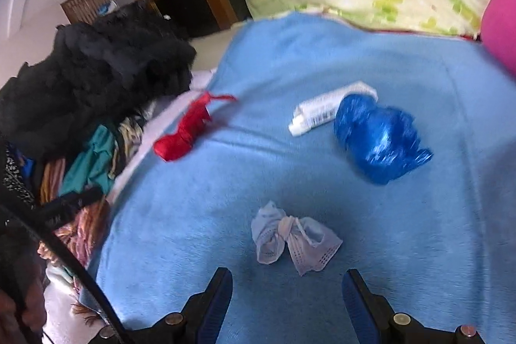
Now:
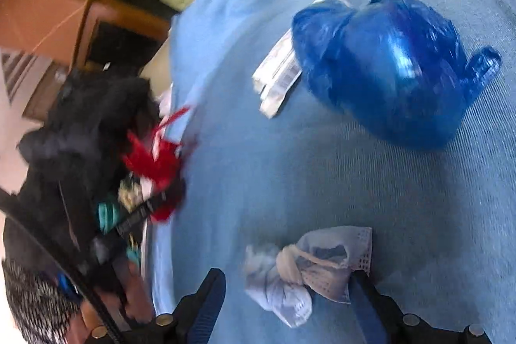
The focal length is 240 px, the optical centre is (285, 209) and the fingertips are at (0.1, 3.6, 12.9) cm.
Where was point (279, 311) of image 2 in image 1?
[260, 246]
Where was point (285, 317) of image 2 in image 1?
[260, 251]
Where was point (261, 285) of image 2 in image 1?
[263, 224]
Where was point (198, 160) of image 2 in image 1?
[222, 136]
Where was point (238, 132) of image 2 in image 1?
[263, 134]
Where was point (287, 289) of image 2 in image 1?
[275, 237]
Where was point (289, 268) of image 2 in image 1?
[285, 228]
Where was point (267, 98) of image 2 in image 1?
[298, 122]
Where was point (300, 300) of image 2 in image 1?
[277, 248]
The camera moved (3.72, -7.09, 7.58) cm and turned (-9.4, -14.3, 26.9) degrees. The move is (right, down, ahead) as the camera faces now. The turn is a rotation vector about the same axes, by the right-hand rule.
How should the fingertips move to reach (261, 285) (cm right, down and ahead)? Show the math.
Match in image 1: (263, 224)
Lens distortion: small
Without the rotation = (263, 224) rotated by (9.4, 14.3, -26.9) degrees = (321, 180)
Disparity in y = 180 - 285 = -105 px
Pixels from centre = 180 - 209 = -29 px
Depth = (focal length · move down - pixels from centre · move ahead) / disparity = (240 · (-7.09) - (-29) · 7.58) / (-105) = (-1701.6 - (-219.82)) / (-105) = -1481.78 / (-105) = 14.1 cm
Right of the camera ≈ -1.5 cm
Down from the camera ≈ 4.7 cm
From the fingertips = (right, down, depth) - fingertips = (-1.5, 4.7, 14.1) - (0.1, 3.6, 12.9) = (-1.6, 1.1, 1.2) cm
Would closing now pinch that exact spot? maybe
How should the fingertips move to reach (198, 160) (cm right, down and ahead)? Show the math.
Match in image 1: (222, 136)
Lens distortion: small
Without the rotation = (222, 136) rotated by (9.4, 14.3, -26.9) degrees = (244, 120)
Disparity in x = 244 - 198 = 46 px
Pixels from centre = 244 - 285 = -41 px
Depth = (focal length · move right - pixels from centre · move ahead) / disparity = (240 · 3.72 - (-41) · 7.58) / 46 = (892.8 - (-310.78)) / 46 = 1203.58 / 46 = 26.2 cm
Right of the camera ≈ -10.0 cm
Down from the camera ≈ -5.7 cm
From the fingertips = (right, down, depth) - fingertips = (-10.0, -5.7, 26.2) - (0.1, 3.6, 12.9) = (-10.1, -9.3, 13.3) cm
Would closing now pinch that exact spot? no
